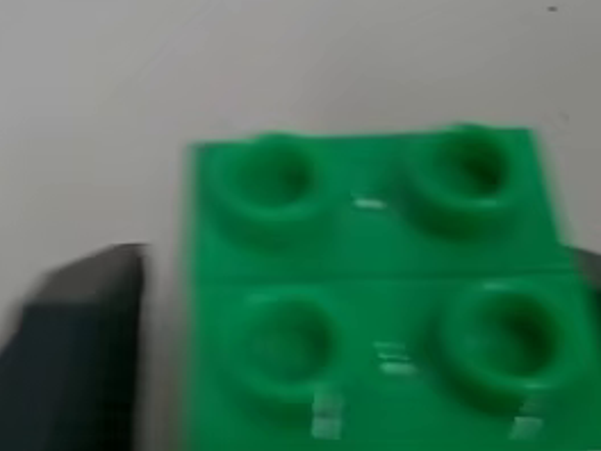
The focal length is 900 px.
The camera's distance to the spot at [501, 306] comes out to 72 mm.
The depth of the green cube at [388, 356] is 71 mm.
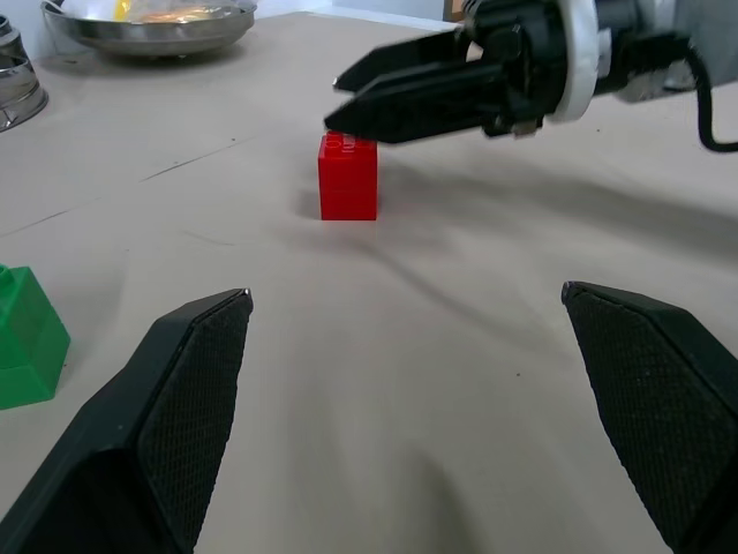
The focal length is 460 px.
The camera's distance to the spot at [129, 319] comes out to 199 mm.
The depth of the spot at [318, 515] is 131 mm.
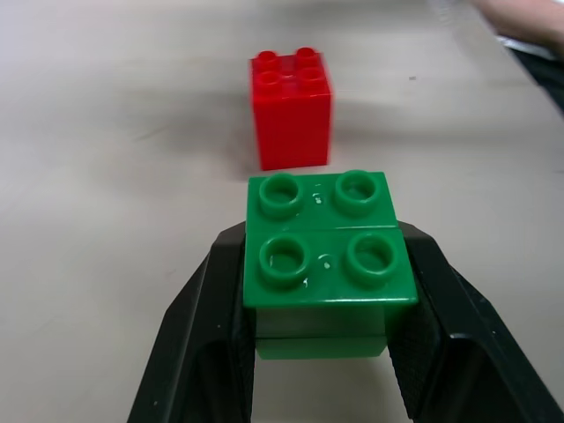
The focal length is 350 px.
The camera's distance to the red cube at [293, 107] comes out to 132 mm.
The depth of the green cube at [329, 256] is 68 mm.
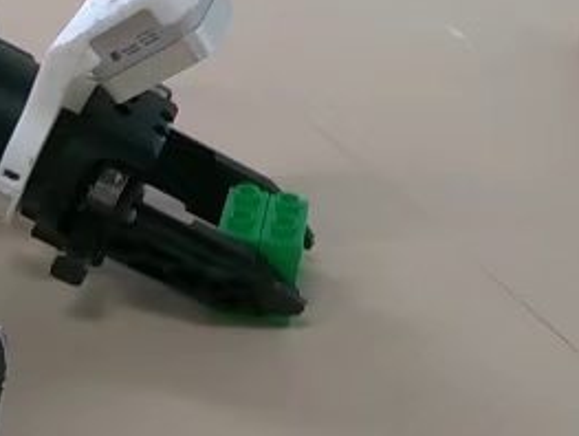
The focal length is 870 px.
The camera's distance to the green cube at [269, 221] comes out to 307 mm.
The depth of the spot at [351, 393] is 290 mm.
